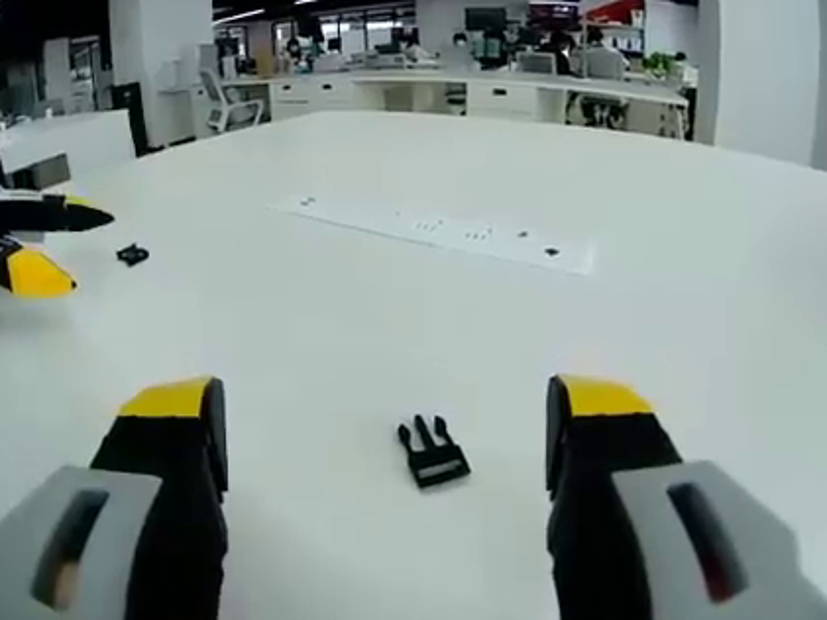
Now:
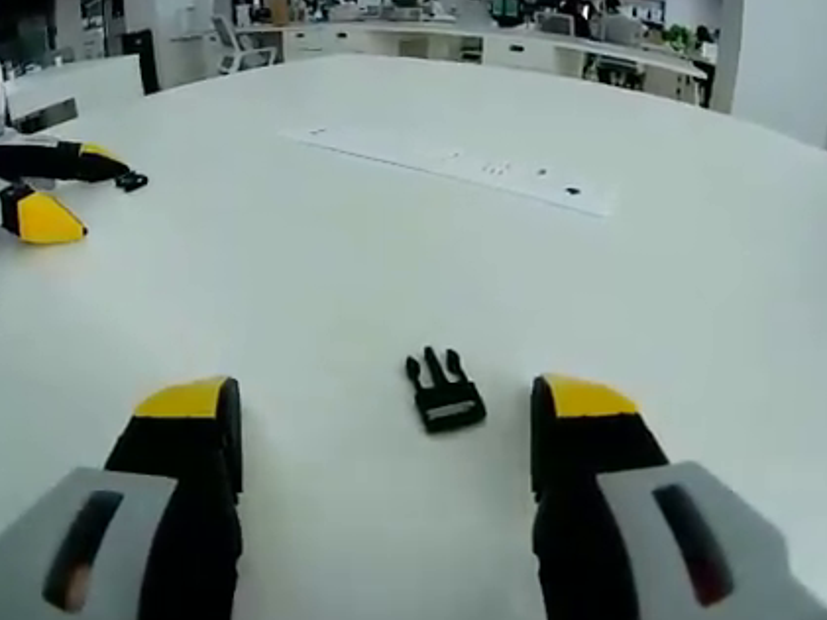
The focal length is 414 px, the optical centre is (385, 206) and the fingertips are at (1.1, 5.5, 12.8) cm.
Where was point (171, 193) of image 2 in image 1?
[164, 262]
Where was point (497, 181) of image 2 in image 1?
[480, 247]
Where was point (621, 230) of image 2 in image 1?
[600, 286]
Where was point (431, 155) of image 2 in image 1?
[416, 223]
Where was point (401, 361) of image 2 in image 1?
[393, 429]
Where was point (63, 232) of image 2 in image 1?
[53, 286]
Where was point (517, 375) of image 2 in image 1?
[498, 443]
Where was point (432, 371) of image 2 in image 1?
[422, 436]
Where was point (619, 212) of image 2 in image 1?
[599, 268]
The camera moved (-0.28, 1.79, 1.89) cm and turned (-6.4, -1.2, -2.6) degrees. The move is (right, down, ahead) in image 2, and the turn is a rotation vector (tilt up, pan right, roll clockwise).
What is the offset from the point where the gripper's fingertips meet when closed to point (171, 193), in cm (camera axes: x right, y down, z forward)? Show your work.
In image 1: (164, 262)
Lens distortion: too large to triangulate
Estimated depth: about 27.5 cm
Right of the camera: about -15.7 cm
Down from the camera: about -1.0 cm
From the fingertips = (right, down, depth) - fingertips = (-15.7, -1.0, 27.5) - (1.1, 5.5, 12.8) = (-16.8, -6.5, 14.7) cm
Between the fingers? no
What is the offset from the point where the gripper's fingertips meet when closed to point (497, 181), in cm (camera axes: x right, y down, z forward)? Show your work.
In image 1: (480, 247)
Lens distortion: too large to triangulate
Estimated depth: about 29.9 cm
Right of the camera: about 8.3 cm
Down from the camera: about -1.9 cm
From the fingertips = (right, down, depth) - fingertips = (8.3, -1.9, 29.9) - (1.1, 5.5, 12.8) = (7.2, -7.4, 17.1) cm
Between the fingers? no
